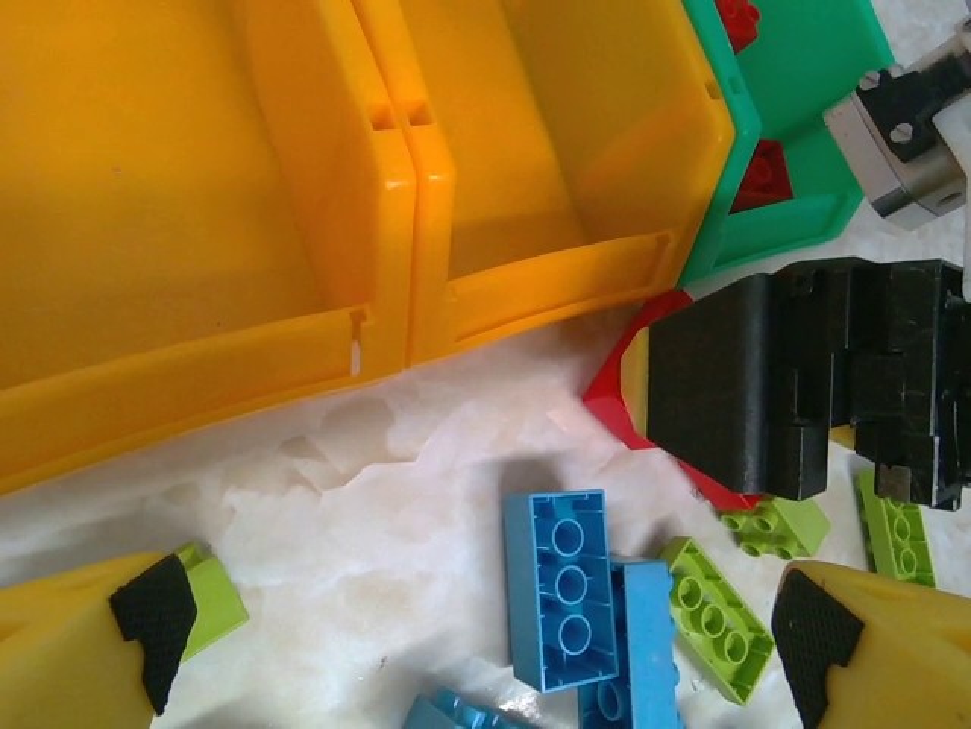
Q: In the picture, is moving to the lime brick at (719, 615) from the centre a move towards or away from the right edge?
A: towards
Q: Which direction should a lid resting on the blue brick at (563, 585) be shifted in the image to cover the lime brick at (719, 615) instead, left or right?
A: right
